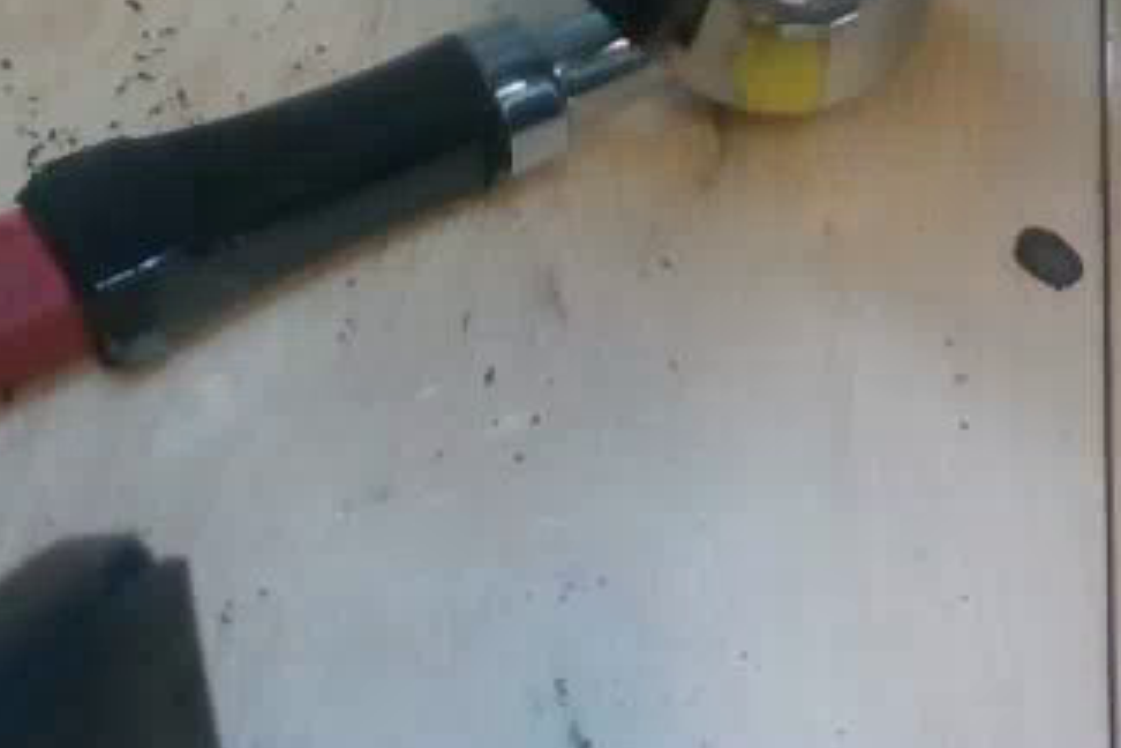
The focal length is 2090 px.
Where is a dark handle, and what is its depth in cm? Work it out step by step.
Position in the image: (174, 226)
Edges: (70, 278), (480, 68)
Apparent size = √((480 - 70)² + (278 - 68)²) = 461 px
Actual size ≈ 7.1 cm
Distance from the camera = focal length · actual size / apparent size = 2090 · 7.1 / 461 = 32.2 cm
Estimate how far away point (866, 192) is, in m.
0.369
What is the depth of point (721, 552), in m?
0.332
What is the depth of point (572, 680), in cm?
31.8
